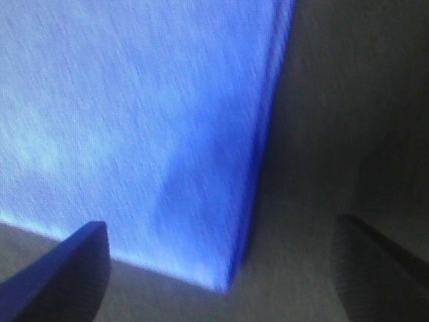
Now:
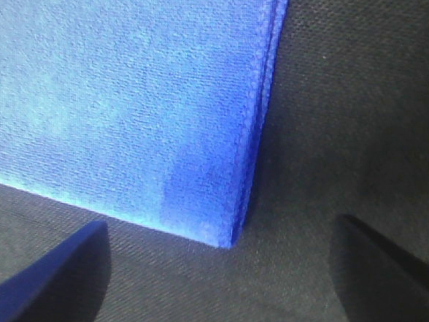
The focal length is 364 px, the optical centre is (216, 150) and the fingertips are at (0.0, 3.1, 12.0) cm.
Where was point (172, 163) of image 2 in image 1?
[166, 201]
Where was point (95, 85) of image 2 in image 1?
[84, 121]
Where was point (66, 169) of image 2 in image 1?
[56, 204]
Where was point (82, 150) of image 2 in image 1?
[72, 186]
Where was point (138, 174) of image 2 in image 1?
[130, 213]
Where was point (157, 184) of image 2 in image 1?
[150, 223]
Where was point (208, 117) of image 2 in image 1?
[200, 152]
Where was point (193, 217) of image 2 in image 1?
[188, 255]
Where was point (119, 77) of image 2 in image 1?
[109, 115]
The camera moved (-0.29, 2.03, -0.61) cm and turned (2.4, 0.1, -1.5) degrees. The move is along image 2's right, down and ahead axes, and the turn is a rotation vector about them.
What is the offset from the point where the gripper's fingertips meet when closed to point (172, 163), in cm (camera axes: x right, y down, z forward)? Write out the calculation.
Same point in image 1: (166, 201)
Lens distortion: small
Corrected for the turn = (166, 201) rotated by (-2.4, -0.1, 1.5) degrees = (163, 215)
Parallax in y = 215 - 163 = 52 px
Pixels from centre = 215 - 150 = 65 px
Depth = (focal length * move down - pixels from centre * move ahead) / parallax = (364 * 2.03 - 65 * (-0.61)) / 52 = (738.92 - (-39.65)) / 52 = 778.57 / 52 = 15.0 cm
Right of the camera = (x - centre x) * depth / focal length = (172 - 216) * 15.0 / 364 = -1.8 cm
Down from the camera = (y - centre y) * depth / focal length = (163 - 150) * 15.0 / 364 = 0.5 cm
From the fingertips = (right, down, depth) - fingertips = (-1.8, 0.5, 15.0) - (0.0, 3.1, 12.0) = (-1.8, -2.6, 3.0) cm
Between the fingers? no
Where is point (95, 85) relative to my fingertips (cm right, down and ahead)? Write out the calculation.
Same point in image 1: (84, 121)
Lens distortion: small
Corrected for the turn = (84, 121) rotated by (-2.4, -0.1, 1.5) degrees = (84, 133)
Parallax in y = 133 - 85 = 48 px
Pixels from centre = 133 - 150 = -17 px
Depth = (focal length * move down - pixels from centre * move ahead) / parallax = (364 * 2.03 - (-17) * (-0.61)) / 48 = (738.92 - 10.37) / 48 = 728.55 / 48 = 15.2 cm
Right of the camera = (x - centre x) * depth / focal length = (95 - 216) * 15.2 / 364 = -5.1 cm
Down from the camera = (y - centre y) * depth / focal length = (85 - 150) * 15.2 / 364 = -2.7 cm
From the fingertips = (right, down, depth) - fingertips = (-5.1, -2.7, 15.2) - (0.0, 3.1, 12.0) = (-5.1, -5.8, 3.2) cm
Between the fingers? no
